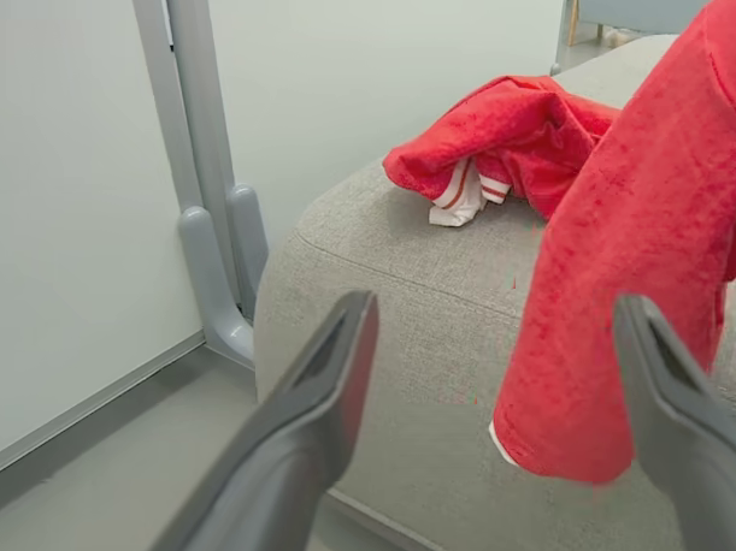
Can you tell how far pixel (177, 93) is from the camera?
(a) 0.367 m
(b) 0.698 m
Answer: b
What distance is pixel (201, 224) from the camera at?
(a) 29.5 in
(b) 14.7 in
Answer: a
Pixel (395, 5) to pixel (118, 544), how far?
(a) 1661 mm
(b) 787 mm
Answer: b
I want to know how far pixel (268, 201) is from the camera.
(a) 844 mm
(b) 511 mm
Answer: a
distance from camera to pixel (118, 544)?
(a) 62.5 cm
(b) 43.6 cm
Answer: a
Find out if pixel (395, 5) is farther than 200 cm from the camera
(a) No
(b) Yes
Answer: a
